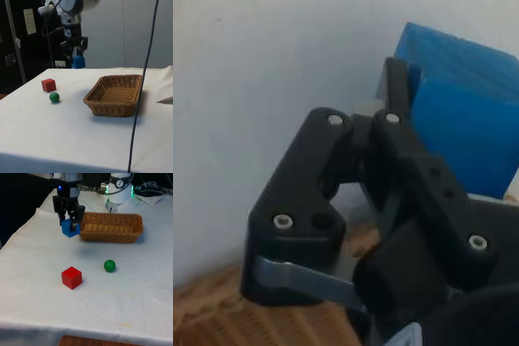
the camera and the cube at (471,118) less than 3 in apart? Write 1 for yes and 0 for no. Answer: 0
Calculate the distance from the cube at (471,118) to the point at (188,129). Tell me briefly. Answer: The distance is about 9.7 in.
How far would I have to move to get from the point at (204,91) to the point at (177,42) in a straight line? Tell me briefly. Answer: Just about 1.3 in.
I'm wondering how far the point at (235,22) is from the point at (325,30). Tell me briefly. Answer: Around 1.9 in.
